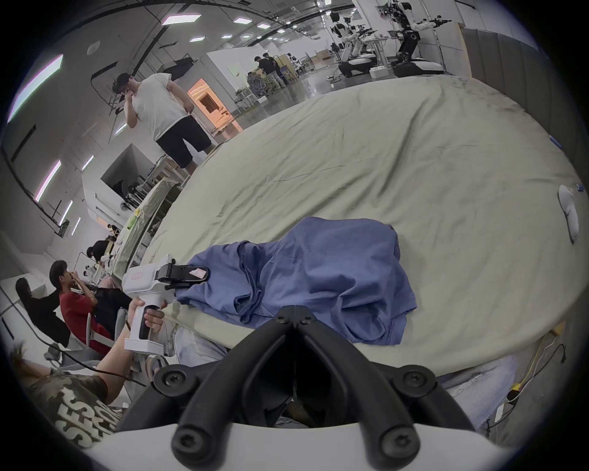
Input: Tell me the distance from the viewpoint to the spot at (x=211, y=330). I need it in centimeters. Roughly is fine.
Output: I'd say 28 cm.
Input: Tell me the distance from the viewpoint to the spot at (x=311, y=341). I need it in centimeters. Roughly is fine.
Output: I'd say 7 cm.
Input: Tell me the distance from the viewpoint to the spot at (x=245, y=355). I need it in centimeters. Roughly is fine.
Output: I'd say 6 cm.
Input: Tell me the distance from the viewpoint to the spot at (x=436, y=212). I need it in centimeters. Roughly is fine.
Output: I'd say 20 cm.
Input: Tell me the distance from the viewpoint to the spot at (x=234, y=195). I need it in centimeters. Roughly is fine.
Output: I'd say 51 cm.
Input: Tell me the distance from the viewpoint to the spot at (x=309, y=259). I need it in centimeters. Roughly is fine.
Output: I'd say 20 cm.
